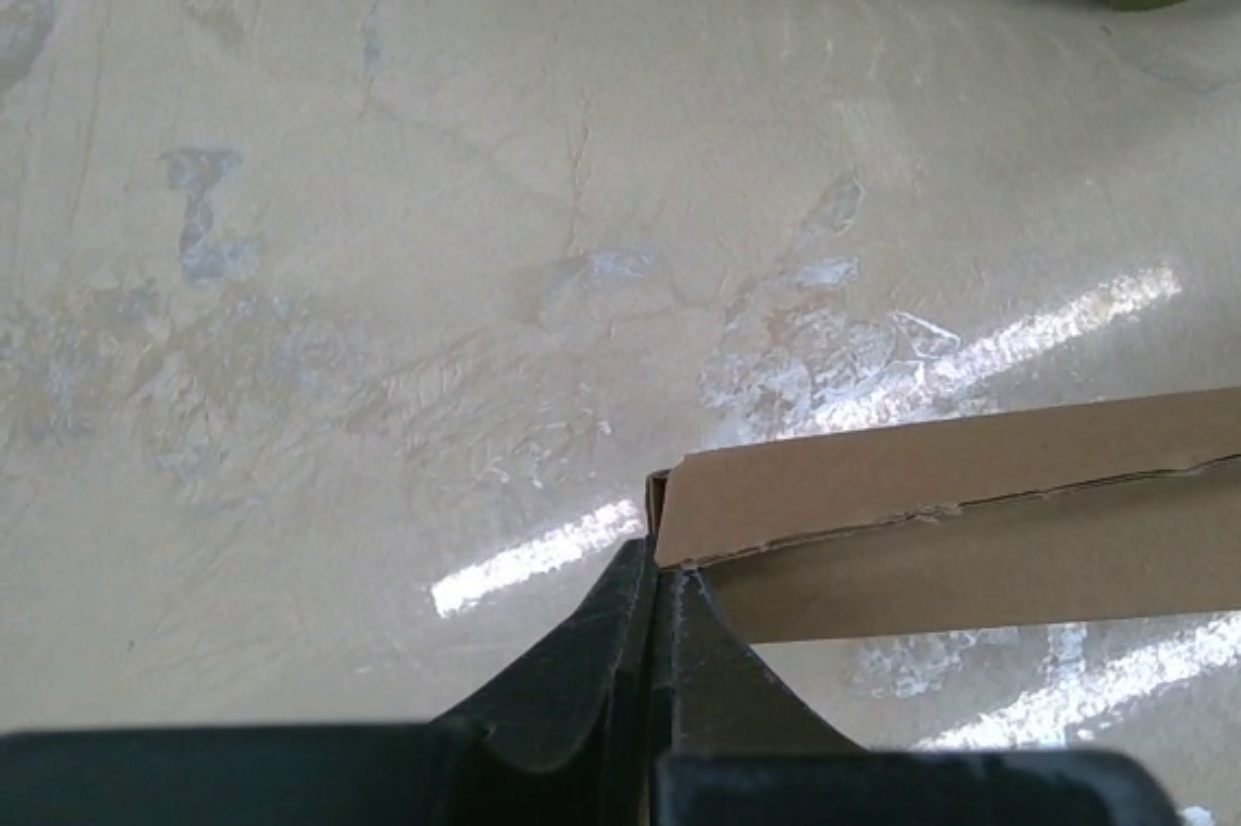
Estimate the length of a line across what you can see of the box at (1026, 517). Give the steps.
Physical size: about 3.7 cm
Edges: (1016, 415), (1037, 622)
Size in the image = sqrt((1037 - 1016)^2 + (622 - 415)^2) = 208 px
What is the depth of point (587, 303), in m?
0.297
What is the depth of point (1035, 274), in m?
0.277
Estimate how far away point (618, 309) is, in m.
0.295
